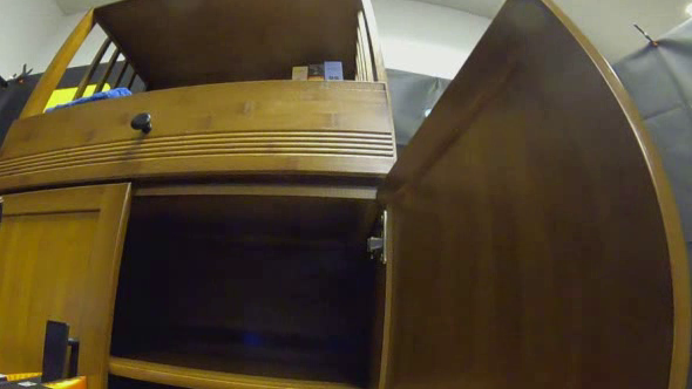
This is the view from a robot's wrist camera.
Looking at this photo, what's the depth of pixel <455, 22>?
~189.4 cm
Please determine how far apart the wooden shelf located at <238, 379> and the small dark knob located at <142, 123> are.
~34.5 cm
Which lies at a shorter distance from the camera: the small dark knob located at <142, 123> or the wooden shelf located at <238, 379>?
the wooden shelf
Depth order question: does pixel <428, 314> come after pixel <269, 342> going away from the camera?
no
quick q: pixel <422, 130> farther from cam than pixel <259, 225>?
no
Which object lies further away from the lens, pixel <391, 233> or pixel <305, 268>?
pixel <305, 268>
